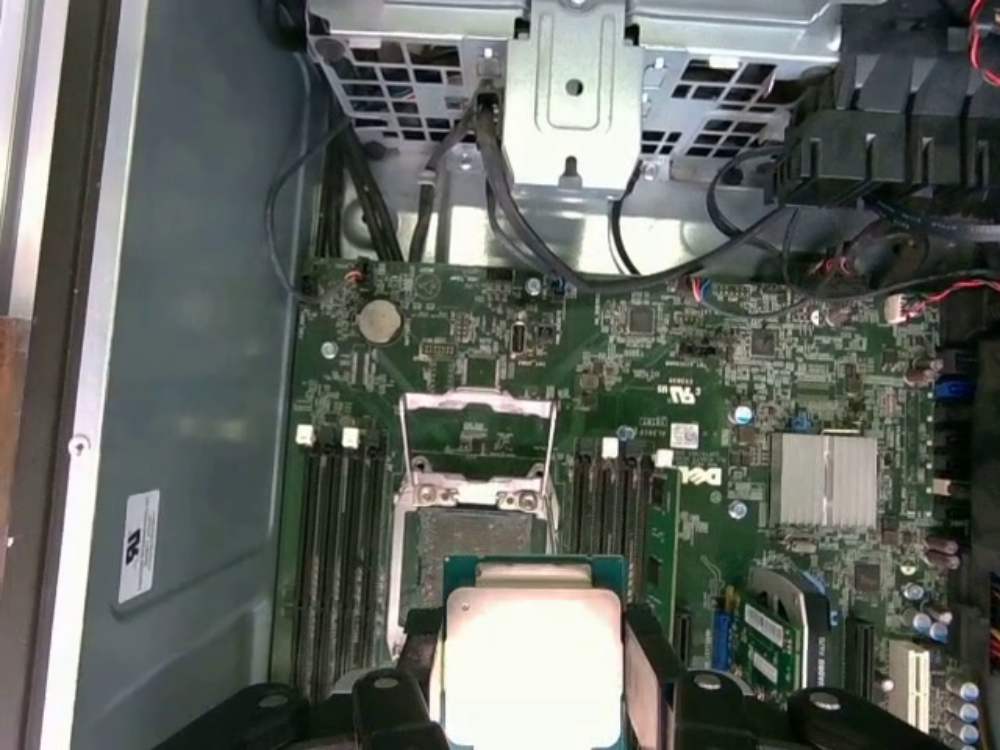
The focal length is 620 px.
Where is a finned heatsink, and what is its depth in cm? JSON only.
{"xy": [819, 478], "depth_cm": 27.6}
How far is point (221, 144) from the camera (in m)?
0.21
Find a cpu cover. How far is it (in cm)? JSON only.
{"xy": [477, 399], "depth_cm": 24.4}
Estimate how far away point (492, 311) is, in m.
0.29
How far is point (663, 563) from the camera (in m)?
0.26
